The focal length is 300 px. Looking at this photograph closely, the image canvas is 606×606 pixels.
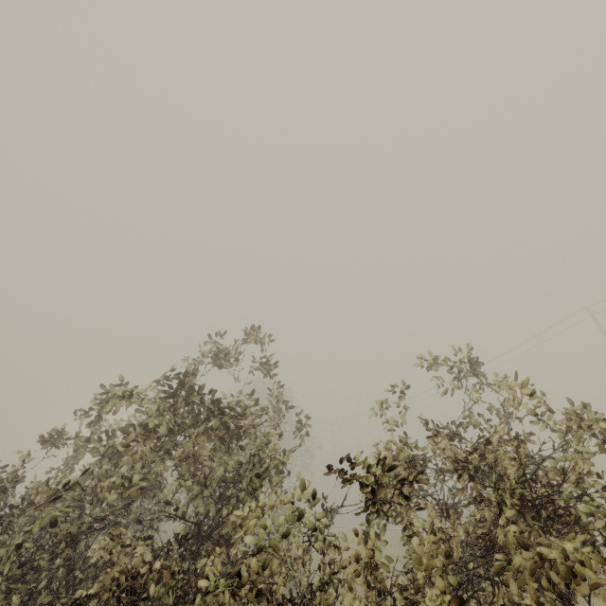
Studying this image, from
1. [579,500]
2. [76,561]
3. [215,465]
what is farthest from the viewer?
[215,465]

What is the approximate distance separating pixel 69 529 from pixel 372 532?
4.38 meters

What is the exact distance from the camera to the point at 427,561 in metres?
1.81

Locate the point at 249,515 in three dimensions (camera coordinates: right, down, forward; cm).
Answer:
(-79, 315, 449)

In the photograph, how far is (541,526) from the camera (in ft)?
9.78

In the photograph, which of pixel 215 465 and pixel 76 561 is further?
pixel 215 465

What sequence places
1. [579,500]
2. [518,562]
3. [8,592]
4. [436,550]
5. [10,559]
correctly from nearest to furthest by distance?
[436,550]
[518,562]
[579,500]
[10,559]
[8,592]

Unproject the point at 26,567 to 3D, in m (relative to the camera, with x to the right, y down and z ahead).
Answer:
(-4.11, 3.94, 4.52)

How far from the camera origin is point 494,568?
7.95 ft

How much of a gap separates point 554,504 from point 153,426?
5.23m

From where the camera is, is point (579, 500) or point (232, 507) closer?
point (579, 500)

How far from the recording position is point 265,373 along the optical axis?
618cm

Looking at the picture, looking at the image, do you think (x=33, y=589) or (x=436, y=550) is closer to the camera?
(x=436, y=550)

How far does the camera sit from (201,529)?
448 cm

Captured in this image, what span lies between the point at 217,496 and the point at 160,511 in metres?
1.10

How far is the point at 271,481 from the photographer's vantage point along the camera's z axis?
5258mm

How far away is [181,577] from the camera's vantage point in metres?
3.58

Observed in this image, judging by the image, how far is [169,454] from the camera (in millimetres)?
4656

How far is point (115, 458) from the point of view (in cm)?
534

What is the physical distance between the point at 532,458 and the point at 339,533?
2.76m

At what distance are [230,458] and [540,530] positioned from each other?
13.4 ft

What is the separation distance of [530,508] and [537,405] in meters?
0.91

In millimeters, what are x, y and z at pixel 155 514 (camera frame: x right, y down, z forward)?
(-2929, 4210, 6027)
